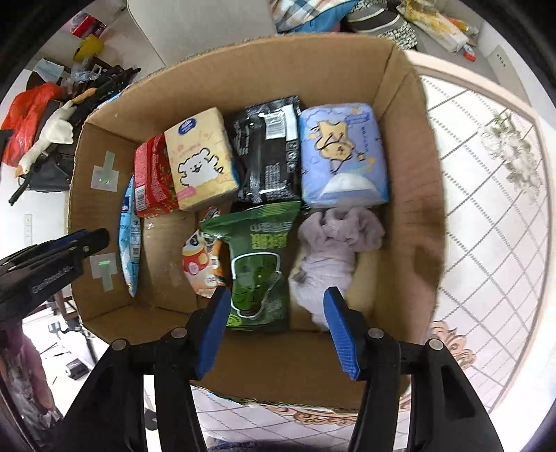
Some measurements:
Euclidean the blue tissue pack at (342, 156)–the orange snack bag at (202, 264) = 15.5 centimetres.
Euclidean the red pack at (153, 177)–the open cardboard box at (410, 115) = 24.3 centimetres.
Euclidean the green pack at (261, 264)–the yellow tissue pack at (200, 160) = 10.9 centimetres.
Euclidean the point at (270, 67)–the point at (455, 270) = 27.8 centimetres.
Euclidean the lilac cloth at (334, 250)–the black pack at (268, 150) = 10.7 centimetres.
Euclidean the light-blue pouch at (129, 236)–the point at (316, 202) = 22.9 centimetres.
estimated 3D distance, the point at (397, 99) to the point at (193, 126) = 17.9 centimetres.
